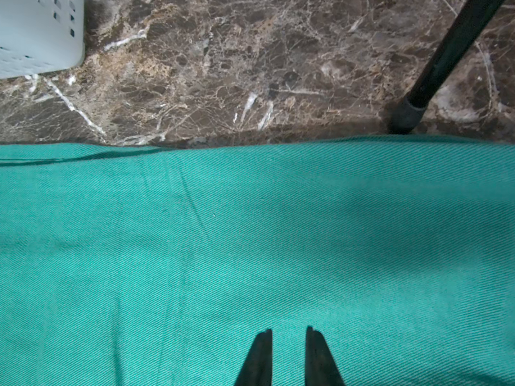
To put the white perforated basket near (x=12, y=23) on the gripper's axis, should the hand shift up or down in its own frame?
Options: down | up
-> up
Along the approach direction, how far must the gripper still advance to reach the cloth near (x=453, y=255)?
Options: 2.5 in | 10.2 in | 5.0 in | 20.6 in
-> 2.5 in
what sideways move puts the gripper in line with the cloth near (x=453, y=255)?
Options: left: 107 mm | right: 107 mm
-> right: 107 mm
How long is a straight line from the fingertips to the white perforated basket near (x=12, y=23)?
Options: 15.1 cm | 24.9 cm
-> 24.9 cm
